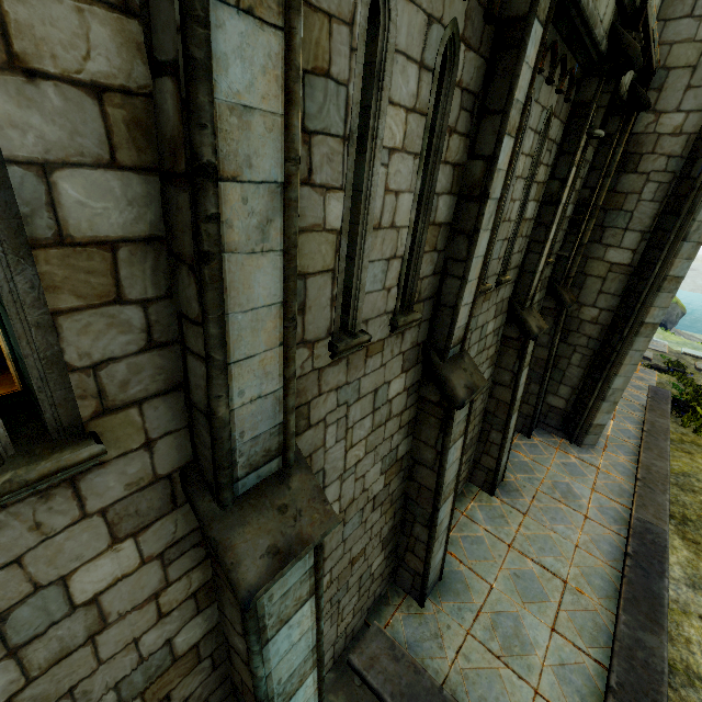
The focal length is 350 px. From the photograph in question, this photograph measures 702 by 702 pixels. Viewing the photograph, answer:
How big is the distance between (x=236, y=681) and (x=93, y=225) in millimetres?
4160

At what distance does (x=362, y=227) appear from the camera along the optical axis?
292cm

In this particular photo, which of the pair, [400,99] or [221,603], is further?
[221,603]

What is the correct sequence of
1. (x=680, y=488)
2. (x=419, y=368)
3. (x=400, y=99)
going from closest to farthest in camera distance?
1. (x=400, y=99)
2. (x=419, y=368)
3. (x=680, y=488)

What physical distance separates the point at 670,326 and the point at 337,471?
32.9 meters

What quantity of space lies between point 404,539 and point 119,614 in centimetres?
475

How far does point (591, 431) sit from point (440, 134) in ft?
34.8

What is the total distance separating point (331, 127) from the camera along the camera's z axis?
2.29 metres

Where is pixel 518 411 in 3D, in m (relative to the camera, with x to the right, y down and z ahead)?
(3.98, 1.45, 8.36)

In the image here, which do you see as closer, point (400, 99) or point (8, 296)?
point (8, 296)

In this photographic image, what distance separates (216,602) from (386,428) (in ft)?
8.22

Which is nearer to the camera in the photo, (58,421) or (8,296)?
(8,296)

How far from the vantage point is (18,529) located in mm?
1729

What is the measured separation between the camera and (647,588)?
6.89 m

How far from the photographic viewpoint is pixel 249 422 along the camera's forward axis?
2.28 m

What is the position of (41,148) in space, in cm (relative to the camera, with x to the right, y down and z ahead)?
(-116, -76, 132)

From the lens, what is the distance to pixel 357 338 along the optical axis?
3.24 m

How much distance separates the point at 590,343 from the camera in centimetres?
1017

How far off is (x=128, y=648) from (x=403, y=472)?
3783 mm

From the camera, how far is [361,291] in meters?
3.17

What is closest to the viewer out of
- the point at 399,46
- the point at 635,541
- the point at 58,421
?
the point at 58,421

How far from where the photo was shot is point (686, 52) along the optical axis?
7512 millimetres

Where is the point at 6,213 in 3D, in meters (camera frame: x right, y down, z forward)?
(-1.28, -0.51, 1.30)
